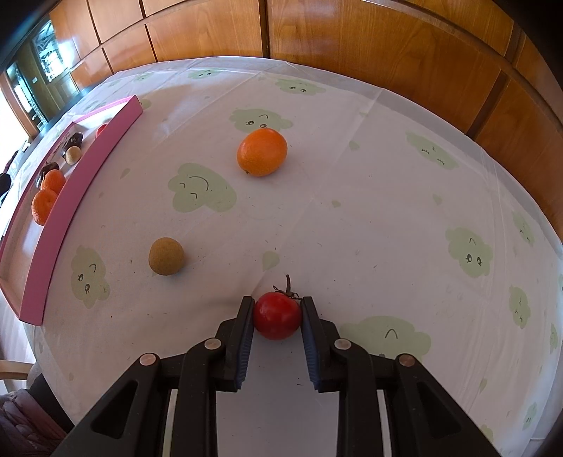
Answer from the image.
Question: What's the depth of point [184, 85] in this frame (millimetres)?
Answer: 243 mm.

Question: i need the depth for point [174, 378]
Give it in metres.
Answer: 0.064 m.

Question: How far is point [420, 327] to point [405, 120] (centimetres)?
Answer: 23.5 cm.

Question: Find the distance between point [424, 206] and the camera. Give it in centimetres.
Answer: 15.2 cm.

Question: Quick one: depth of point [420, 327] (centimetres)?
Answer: 11.5 cm.

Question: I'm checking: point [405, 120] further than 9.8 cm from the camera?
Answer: Yes.

